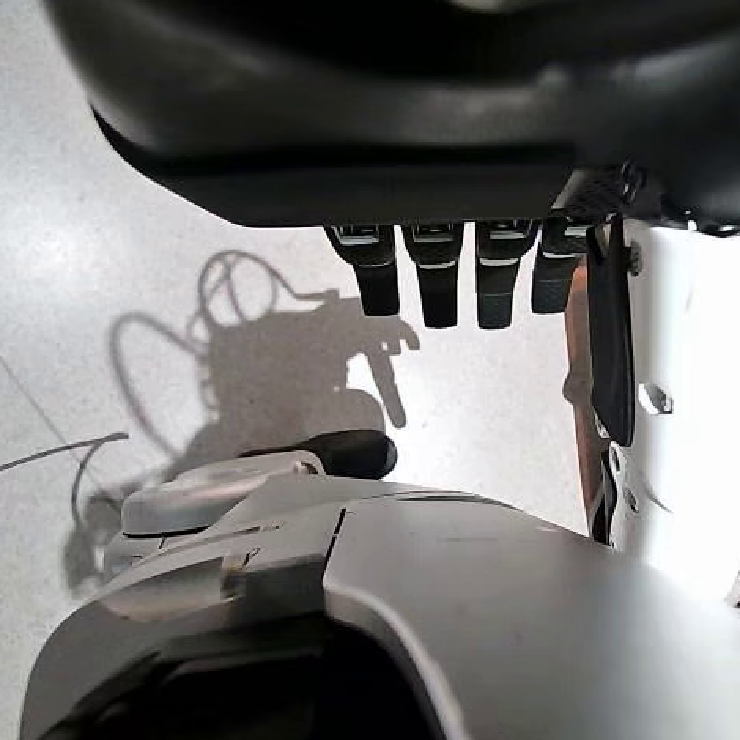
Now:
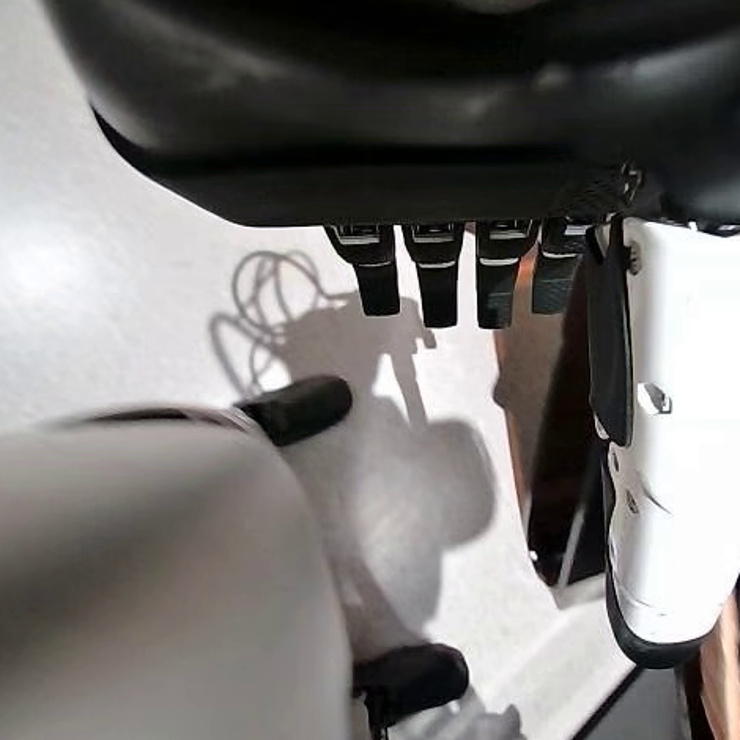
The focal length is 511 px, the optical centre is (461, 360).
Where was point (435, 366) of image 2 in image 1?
[511, 354]
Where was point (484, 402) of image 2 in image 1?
[554, 393]
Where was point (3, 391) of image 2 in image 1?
[112, 354]
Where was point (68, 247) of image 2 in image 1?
[177, 218]
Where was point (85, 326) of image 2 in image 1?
[190, 296]
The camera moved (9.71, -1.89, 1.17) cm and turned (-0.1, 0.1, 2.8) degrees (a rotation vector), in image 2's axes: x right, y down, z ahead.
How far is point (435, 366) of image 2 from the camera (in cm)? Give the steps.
In image 1: (511, 354)
Lens distortion: small
Corrected for the turn = (511, 354) rotated by (0.1, -0.1, -2.8) degrees = (510, 351)
Disparity in x = 510 - 435 = 75 px
Pixels from centre = 510 - 461 = 49 px
Depth = (focal length × move right - pixels from centre × move ahead) / disparity = (511 × 9.71 - 49 × 1.17) / 75 = (4961.81 - 57.33) / 75 = 4904.48 / 75 = 65.4 cm
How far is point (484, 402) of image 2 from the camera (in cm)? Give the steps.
In image 1: (554, 393)
Lens distortion: small
Corrected for the turn = (554, 393) rotated by (0.1, -0.1, -2.8) degrees = (555, 388)
Disparity in x = 555 - 484 = 71 px
Pixels from centre = 555 - 461 = 94 px
Depth = (focal length × move right - pixels from centre × move ahead) / disparity = (511 × 9.71 - 94 × 1.17) / 71 = (4961.81 - 109.98) / 71 = 4851.83 / 71 = 68.3 cm
